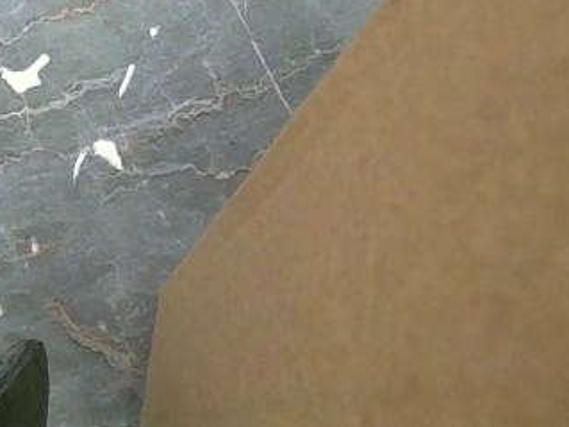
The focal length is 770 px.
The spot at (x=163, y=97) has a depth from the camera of 17.5 centimetres.
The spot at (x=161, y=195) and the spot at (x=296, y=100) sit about 3.9 centimetres from each other.
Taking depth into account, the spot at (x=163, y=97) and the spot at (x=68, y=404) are 7.2 centimetres apart.
